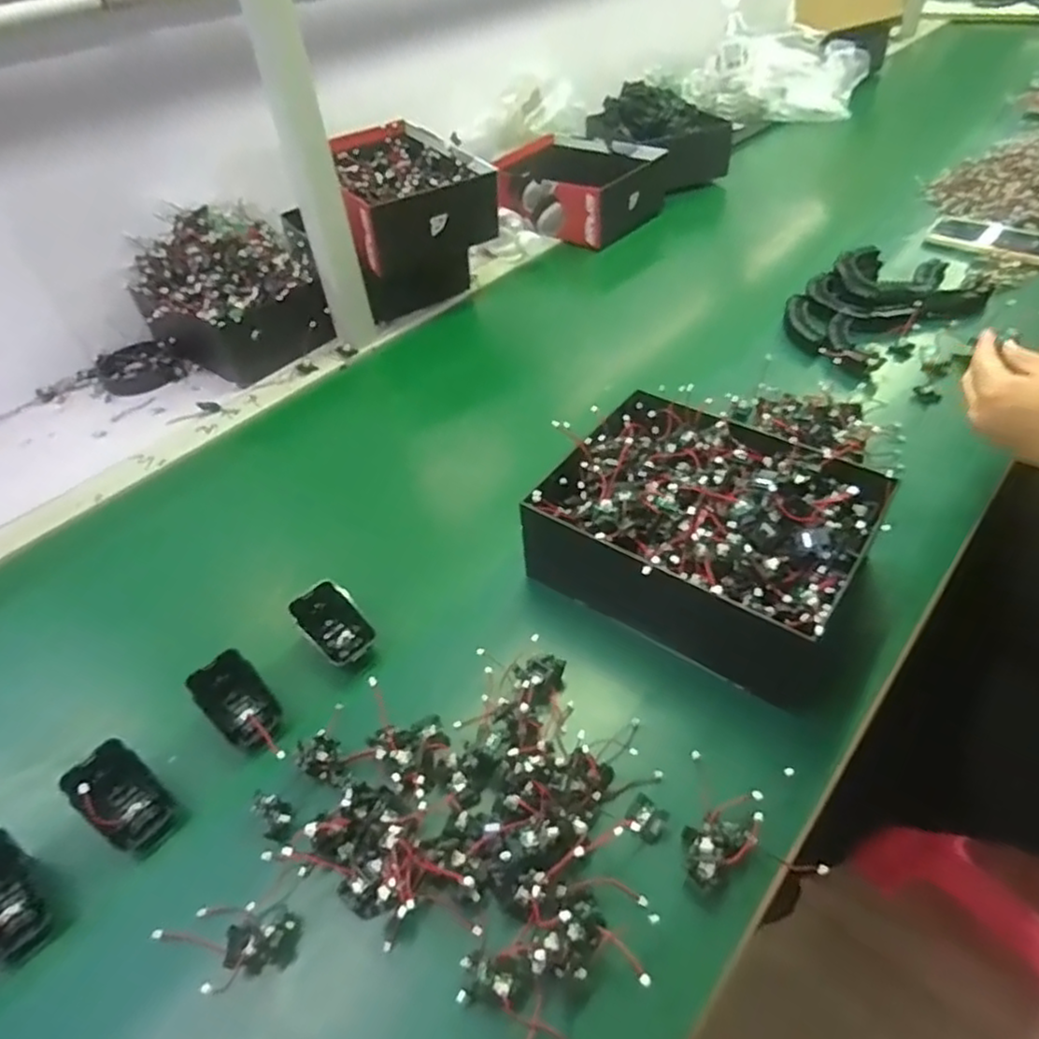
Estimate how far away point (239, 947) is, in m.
0.384
